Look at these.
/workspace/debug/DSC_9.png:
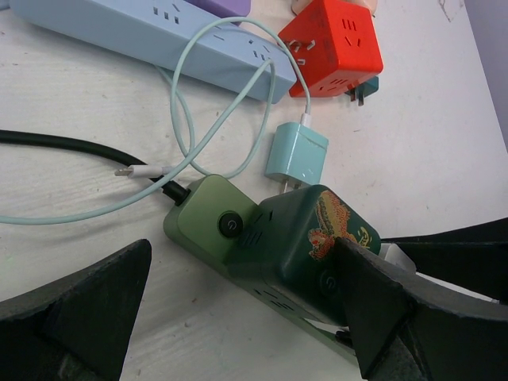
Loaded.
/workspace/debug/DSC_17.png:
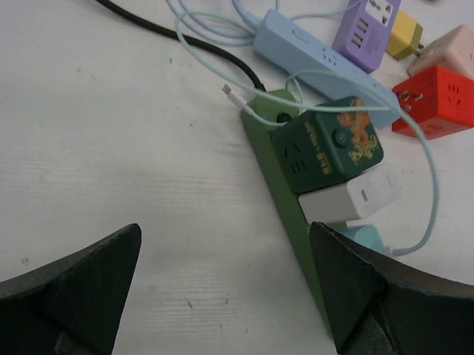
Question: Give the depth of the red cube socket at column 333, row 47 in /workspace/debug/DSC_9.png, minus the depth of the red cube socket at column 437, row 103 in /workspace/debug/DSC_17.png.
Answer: -2.5 in

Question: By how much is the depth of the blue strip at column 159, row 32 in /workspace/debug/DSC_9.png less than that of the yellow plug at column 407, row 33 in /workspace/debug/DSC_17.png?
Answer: 6.5 in

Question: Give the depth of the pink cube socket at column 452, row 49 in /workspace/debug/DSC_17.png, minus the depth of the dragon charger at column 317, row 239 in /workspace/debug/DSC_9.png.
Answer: 6.9 in

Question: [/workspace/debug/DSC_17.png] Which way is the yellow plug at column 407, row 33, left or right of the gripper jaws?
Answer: right

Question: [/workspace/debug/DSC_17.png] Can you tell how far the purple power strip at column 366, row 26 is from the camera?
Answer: 12.4 in

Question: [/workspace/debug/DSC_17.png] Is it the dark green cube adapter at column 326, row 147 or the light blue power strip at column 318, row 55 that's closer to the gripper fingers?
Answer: the dark green cube adapter

